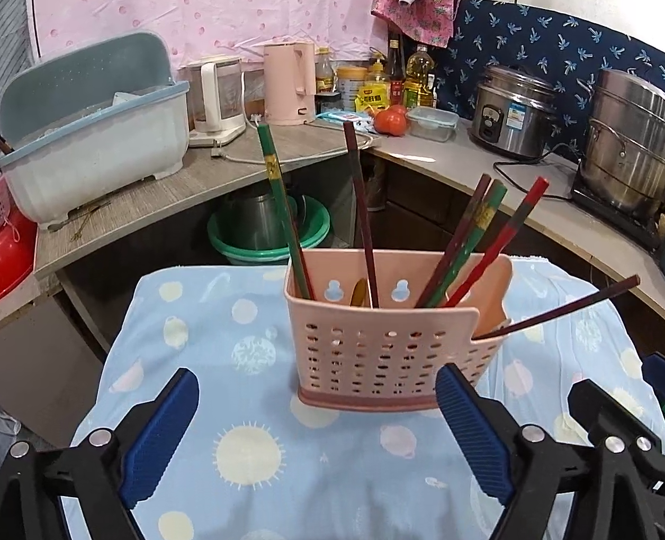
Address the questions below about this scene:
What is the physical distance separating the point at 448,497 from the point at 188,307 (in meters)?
0.362

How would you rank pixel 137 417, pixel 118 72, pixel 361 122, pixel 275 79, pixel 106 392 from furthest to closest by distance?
1. pixel 361 122
2. pixel 275 79
3. pixel 118 72
4. pixel 106 392
5. pixel 137 417

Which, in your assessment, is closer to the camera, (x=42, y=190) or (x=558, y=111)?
(x=42, y=190)

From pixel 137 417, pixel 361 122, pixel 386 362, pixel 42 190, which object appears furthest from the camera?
pixel 361 122

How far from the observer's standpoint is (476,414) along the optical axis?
0.082 m

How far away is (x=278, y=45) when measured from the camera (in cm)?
70.9

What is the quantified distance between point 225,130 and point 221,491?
0.765 metres

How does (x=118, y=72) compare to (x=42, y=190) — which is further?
(x=118, y=72)

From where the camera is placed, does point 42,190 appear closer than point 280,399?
No

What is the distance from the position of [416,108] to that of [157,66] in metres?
0.763

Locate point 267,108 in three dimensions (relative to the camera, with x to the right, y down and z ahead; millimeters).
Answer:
(-181, -466, 844)

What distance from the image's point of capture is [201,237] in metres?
0.950

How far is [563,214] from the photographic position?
0.588 meters

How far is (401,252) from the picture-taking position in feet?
0.863

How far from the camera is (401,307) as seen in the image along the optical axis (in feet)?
0.979

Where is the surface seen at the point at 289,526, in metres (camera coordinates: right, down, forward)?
(-0.033, 0.216, 0.210)

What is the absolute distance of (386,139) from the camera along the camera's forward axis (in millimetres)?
857

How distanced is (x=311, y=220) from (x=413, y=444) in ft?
2.421

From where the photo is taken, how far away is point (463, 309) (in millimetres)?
210

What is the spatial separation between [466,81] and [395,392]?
1259 millimetres

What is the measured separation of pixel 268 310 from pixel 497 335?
0.839 ft

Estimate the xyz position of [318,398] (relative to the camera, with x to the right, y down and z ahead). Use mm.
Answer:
(-13, 126, 303)

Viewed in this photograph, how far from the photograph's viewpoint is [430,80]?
3.327ft
